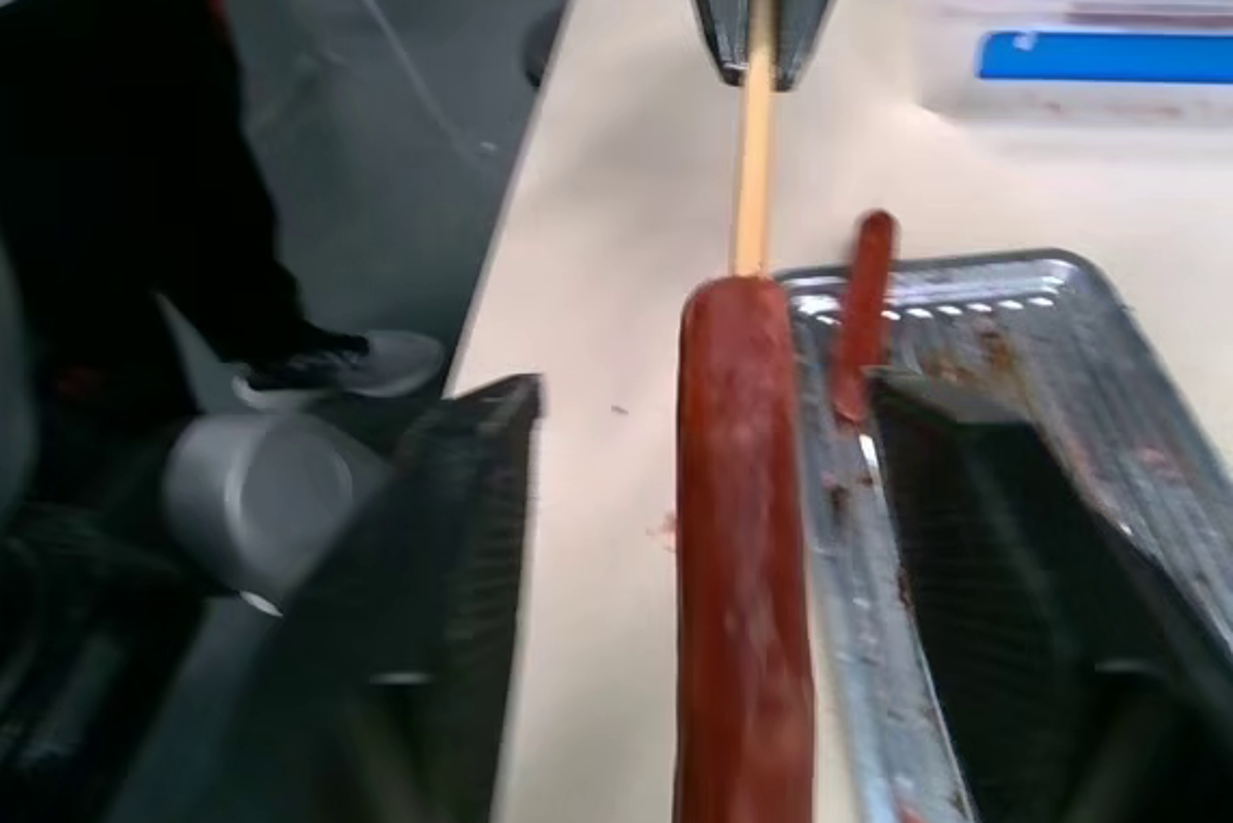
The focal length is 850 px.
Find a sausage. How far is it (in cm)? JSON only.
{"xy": [746, 705], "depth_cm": 8.6}
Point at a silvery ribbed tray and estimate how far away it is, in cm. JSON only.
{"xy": [1028, 327], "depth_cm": 32.0}
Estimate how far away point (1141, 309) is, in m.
0.330
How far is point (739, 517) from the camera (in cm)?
9.4
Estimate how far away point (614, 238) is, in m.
0.363
